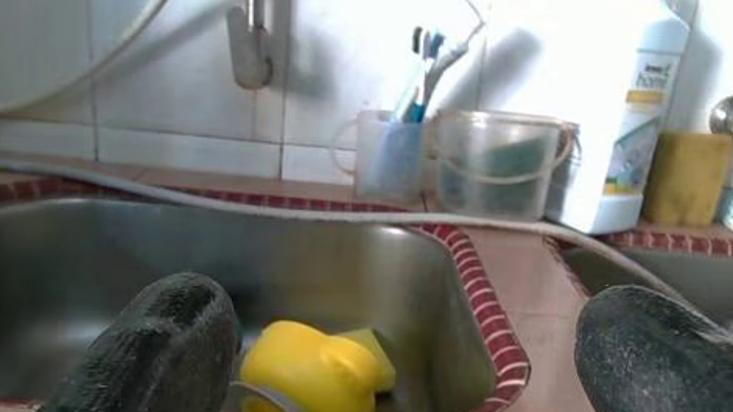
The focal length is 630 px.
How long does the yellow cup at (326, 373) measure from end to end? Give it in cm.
10.1 centimeters

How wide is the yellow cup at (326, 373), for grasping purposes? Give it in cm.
5.4 centimeters

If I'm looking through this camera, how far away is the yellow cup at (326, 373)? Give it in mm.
436 millimeters

